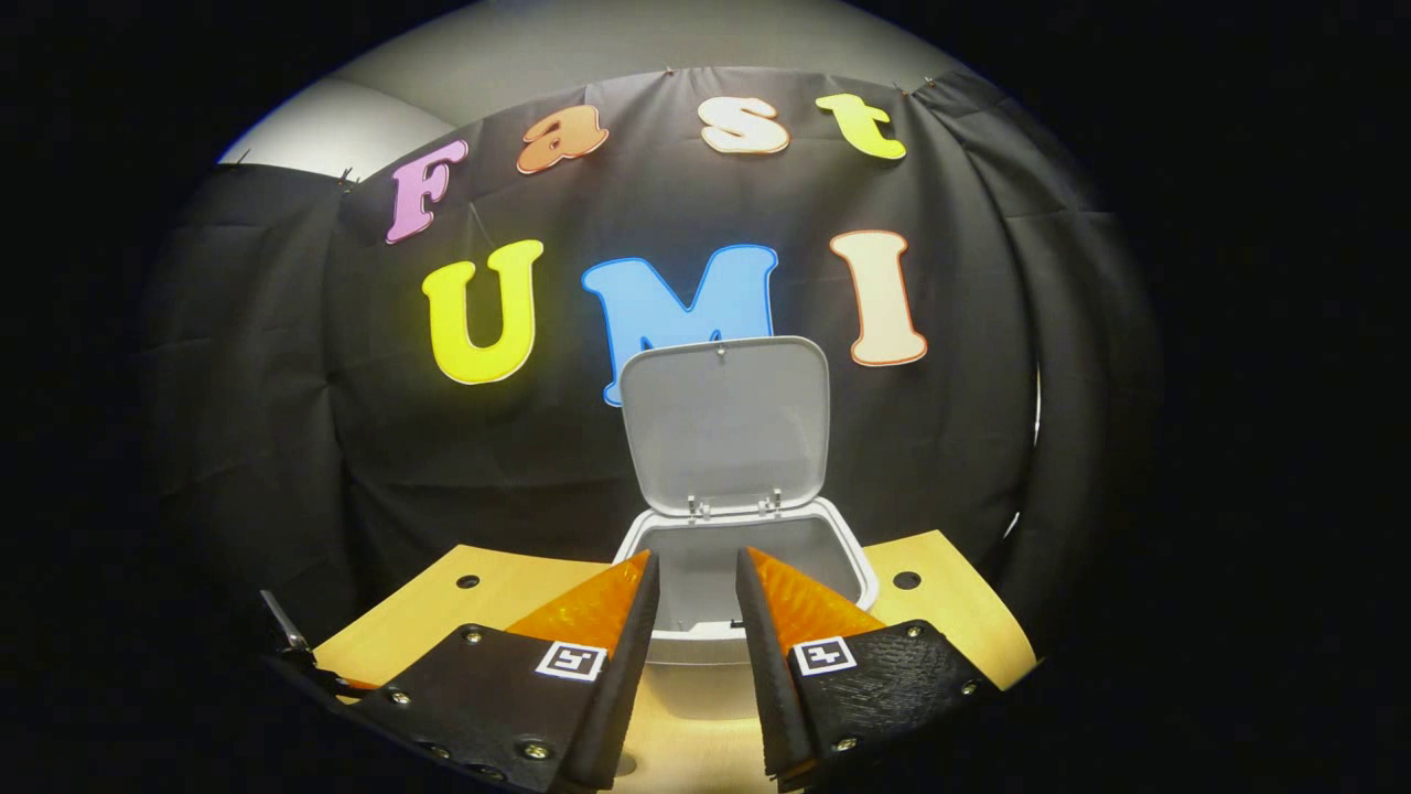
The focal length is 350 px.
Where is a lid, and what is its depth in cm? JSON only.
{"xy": [722, 398], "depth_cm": 31.4}
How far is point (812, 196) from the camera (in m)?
0.52
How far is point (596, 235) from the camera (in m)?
0.56
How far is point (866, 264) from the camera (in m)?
0.55
